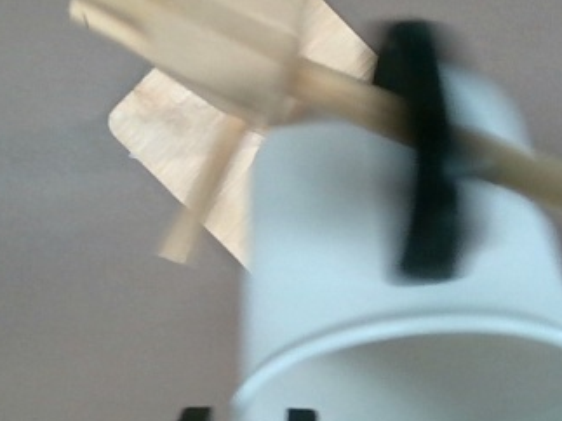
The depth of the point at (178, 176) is 452 mm.
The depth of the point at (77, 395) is 472 mm.
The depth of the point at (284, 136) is 197 mm.
